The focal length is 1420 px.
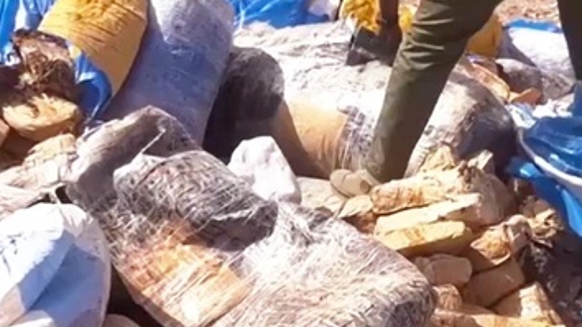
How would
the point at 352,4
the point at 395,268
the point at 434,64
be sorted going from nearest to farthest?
the point at 395,268
the point at 434,64
the point at 352,4

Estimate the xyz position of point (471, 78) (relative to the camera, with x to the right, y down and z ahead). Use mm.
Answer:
(563, -267, 4419)

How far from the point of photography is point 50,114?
12.9 feet

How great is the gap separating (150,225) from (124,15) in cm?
101

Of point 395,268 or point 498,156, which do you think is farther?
point 498,156

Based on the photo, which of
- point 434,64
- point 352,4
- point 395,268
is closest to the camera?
point 395,268

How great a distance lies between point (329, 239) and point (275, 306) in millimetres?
259

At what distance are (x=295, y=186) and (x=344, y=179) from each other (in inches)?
10.5

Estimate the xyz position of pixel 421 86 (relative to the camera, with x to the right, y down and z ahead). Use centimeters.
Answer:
(36, -21, 391)

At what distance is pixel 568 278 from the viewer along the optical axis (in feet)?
12.6

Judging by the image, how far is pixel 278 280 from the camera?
326 centimetres

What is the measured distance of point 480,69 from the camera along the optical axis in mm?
4696

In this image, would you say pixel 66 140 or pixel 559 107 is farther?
pixel 559 107

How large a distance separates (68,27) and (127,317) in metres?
1.17

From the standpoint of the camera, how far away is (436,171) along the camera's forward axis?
396 centimetres

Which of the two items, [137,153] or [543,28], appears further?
[543,28]

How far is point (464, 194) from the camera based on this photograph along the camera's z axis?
3.75 metres

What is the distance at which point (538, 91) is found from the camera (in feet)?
15.7

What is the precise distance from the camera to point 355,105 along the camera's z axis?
4.27m

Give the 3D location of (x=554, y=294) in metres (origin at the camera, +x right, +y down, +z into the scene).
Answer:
(0.71, 0.35, 3.79)

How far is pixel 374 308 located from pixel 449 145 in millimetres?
1145

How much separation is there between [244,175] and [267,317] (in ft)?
2.55

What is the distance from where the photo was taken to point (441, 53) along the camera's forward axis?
3894 mm
